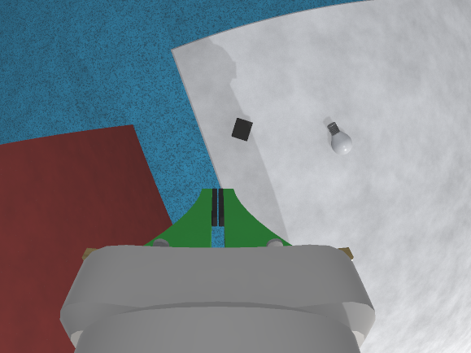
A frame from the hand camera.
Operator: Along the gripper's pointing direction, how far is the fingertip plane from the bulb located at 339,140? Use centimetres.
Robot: Approx. 15.8 cm.
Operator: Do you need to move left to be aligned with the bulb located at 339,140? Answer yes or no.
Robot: No.
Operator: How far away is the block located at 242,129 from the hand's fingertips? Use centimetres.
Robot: Approx. 16.9 cm.
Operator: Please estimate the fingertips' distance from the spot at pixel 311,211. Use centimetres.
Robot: Approx. 23.3 cm.
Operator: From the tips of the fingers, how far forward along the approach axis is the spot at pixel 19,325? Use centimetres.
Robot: Approx. 2.4 cm.
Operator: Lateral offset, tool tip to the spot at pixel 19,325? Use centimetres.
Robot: 29.8 cm left.
